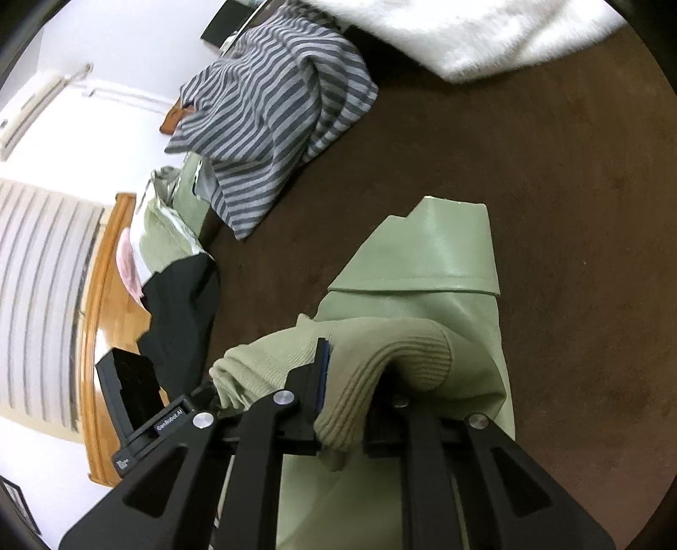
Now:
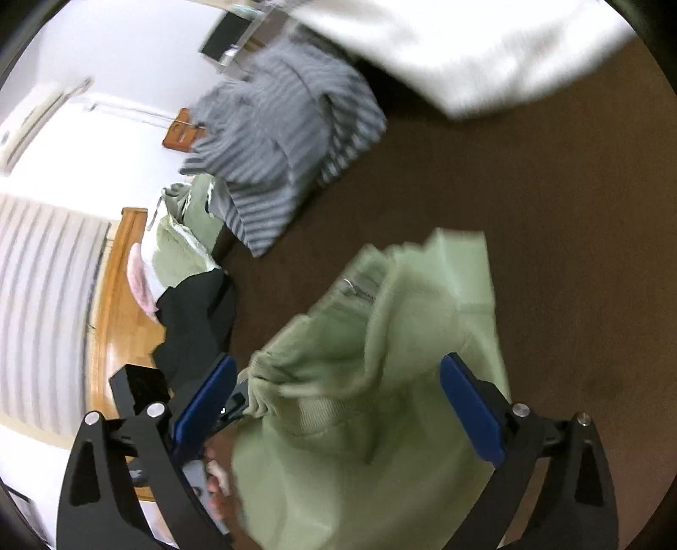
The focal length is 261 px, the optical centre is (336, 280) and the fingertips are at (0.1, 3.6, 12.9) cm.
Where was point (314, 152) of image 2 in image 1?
[299, 124]
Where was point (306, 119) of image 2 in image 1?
[290, 90]
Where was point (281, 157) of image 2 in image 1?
[265, 132]
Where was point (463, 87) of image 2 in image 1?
[461, 48]
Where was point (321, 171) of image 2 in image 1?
[307, 145]
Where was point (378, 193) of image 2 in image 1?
[366, 166]
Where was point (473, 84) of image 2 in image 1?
[472, 46]
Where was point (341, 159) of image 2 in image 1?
[327, 131]
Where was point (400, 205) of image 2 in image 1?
[390, 177]
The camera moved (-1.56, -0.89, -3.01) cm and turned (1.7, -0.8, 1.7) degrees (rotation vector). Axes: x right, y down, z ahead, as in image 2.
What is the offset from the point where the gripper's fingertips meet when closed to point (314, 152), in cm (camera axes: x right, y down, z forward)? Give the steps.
Match in image 1: (299, 124)
Lens distortion: too large to triangulate
Depth: about 26.9 cm
Right of the camera: about -2.5 cm
Down from the camera: about -14.6 cm
From the fingertips = (right, down, depth) - fingertips = (-2.5, -14.6, 26.9) - (0.1, 3.6, 12.9) = (-2.6, -18.2, 14.0) cm
Between the fingers? no
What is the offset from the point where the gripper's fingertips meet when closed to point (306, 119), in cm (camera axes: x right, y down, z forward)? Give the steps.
Match in image 1: (290, 90)
Lens distortion: too large to triangulate
Depth: about 24.1 cm
Right of the camera: about -3.2 cm
Down from the camera: about -17.4 cm
From the fingertips = (right, down, depth) - fingertips = (-3.2, -17.4, 24.1) - (0.1, 3.6, 12.9) = (-3.3, -21.0, 11.2) cm
Between the fingers? no
